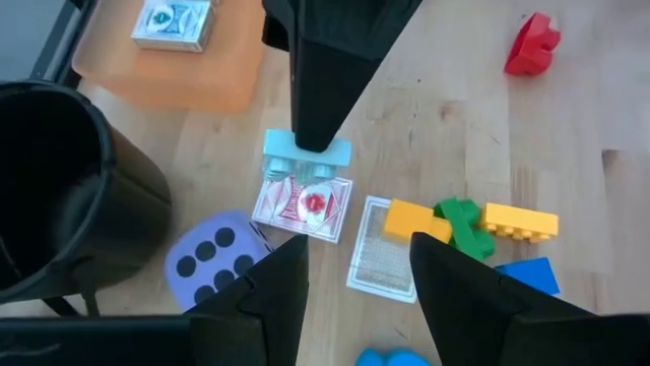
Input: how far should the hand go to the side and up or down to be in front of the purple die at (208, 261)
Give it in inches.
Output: left by 4.1 inches and down by 3.5 inches
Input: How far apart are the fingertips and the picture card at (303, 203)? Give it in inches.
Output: around 8.9 inches
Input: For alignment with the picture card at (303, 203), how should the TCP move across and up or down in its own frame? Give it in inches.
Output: left by 1.4 inches and down by 2.9 inches
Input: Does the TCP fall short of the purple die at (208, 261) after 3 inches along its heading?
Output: yes
